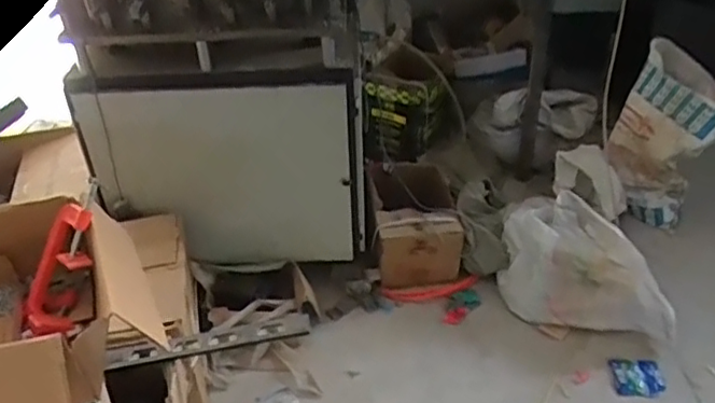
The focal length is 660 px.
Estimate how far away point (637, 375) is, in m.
1.664
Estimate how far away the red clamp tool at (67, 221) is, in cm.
120.2
